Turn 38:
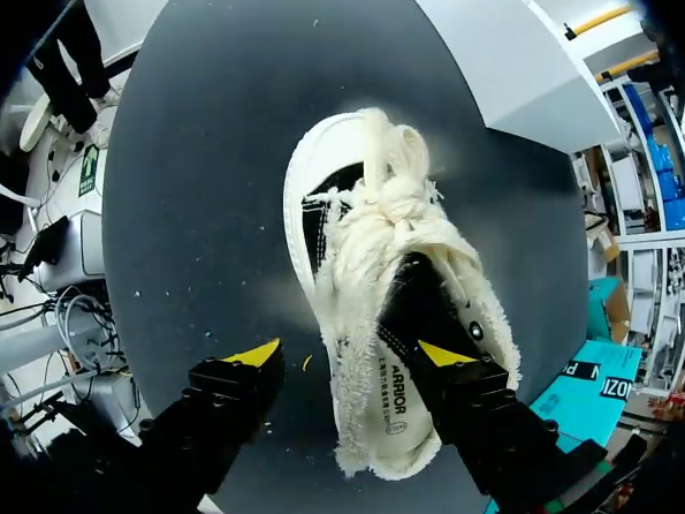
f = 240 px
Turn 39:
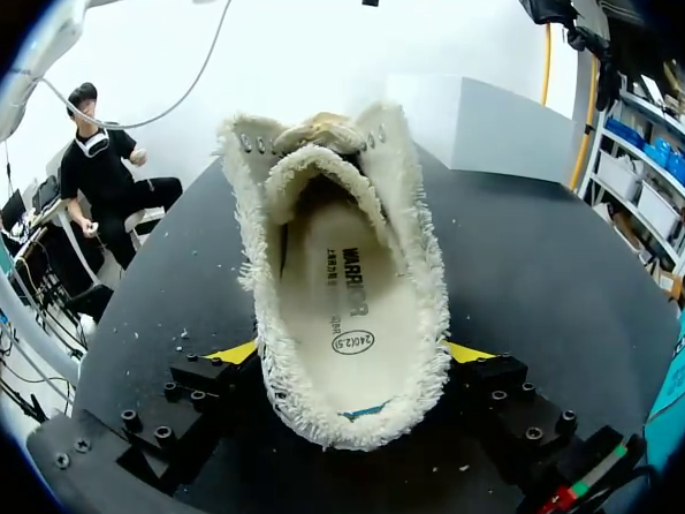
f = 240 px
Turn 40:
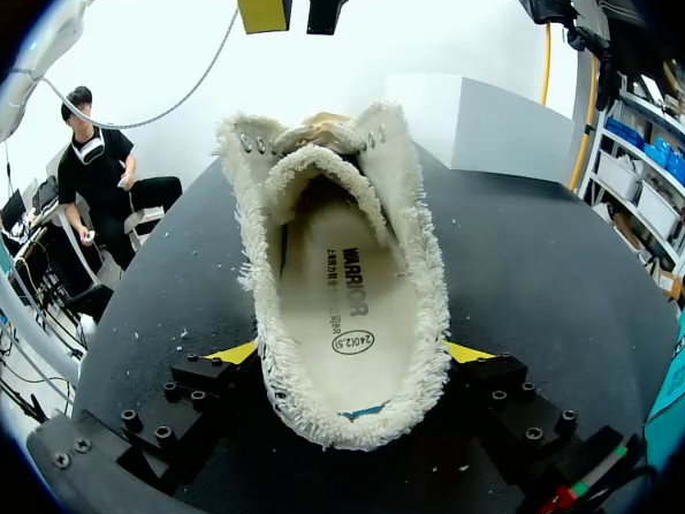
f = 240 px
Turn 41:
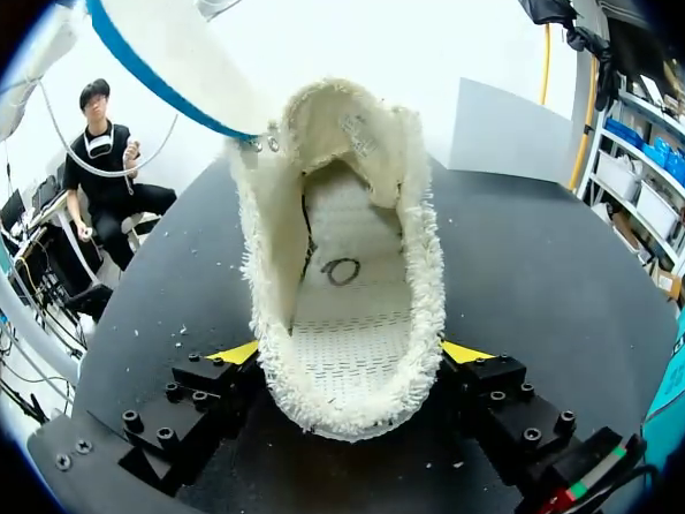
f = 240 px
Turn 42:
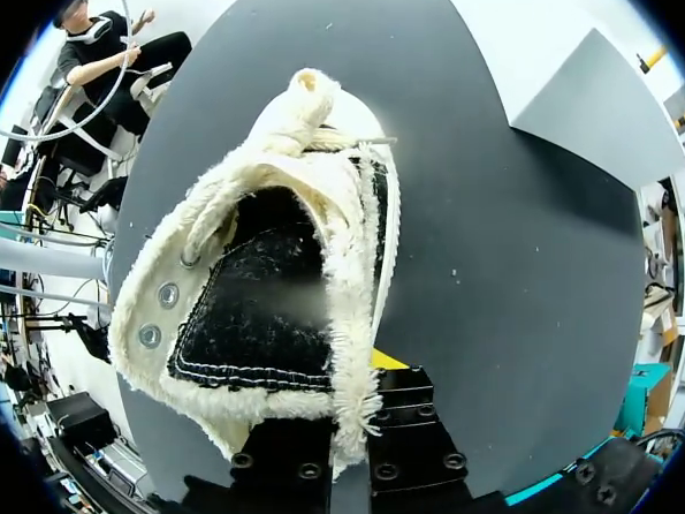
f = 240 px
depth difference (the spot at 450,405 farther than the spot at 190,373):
2.9 inches
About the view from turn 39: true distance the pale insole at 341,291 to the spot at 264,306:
1.6 inches
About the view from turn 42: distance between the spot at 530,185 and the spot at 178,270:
9.5 inches
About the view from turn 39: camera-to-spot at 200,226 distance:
8.4 inches
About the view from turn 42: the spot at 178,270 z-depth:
3.0 inches
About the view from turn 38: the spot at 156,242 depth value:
5.4 inches
